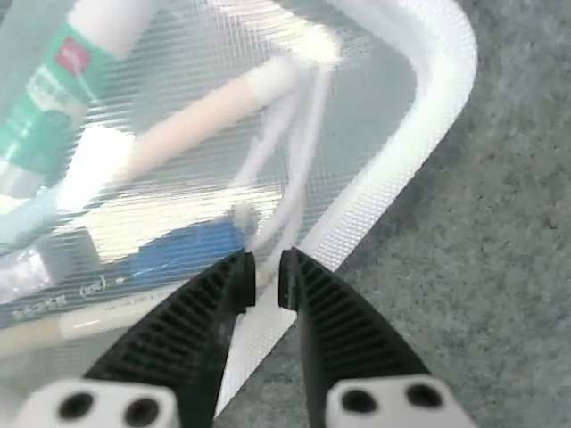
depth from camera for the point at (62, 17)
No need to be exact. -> 14 centimetres
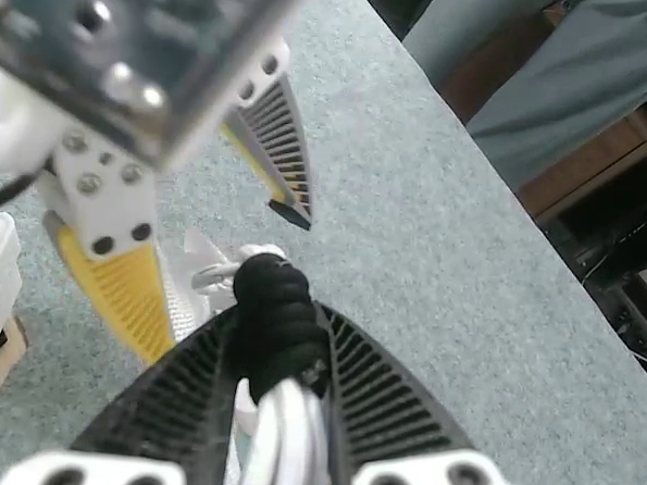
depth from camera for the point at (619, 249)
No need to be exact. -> 171 centimetres
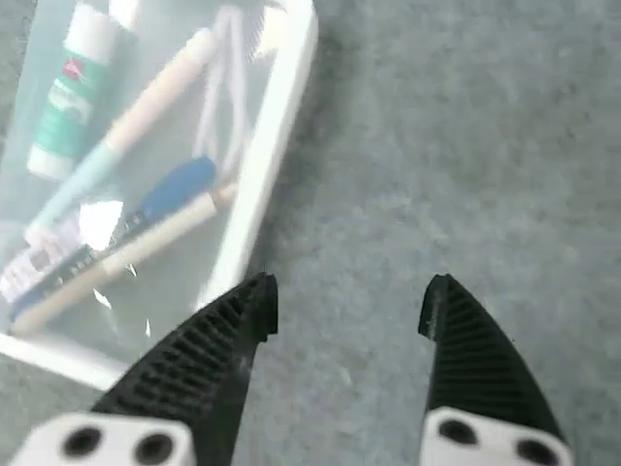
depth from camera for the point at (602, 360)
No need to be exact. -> 22 centimetres
